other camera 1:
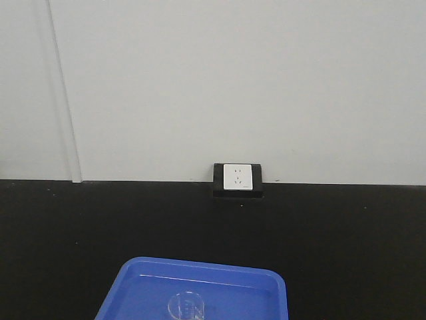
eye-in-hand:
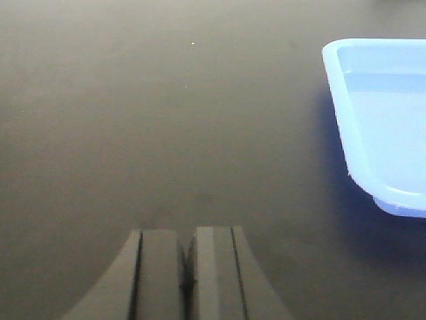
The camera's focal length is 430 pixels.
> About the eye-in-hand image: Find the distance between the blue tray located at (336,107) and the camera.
roughly 35.7 cm
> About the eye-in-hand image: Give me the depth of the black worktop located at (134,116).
roughly 41.6 cm
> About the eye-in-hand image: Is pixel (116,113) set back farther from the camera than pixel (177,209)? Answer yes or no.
yes
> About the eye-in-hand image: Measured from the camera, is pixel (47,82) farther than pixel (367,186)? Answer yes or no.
yes
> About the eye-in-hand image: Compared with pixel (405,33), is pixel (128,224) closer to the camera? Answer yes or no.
yes
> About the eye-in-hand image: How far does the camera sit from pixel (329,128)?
roughly 39.2 cm
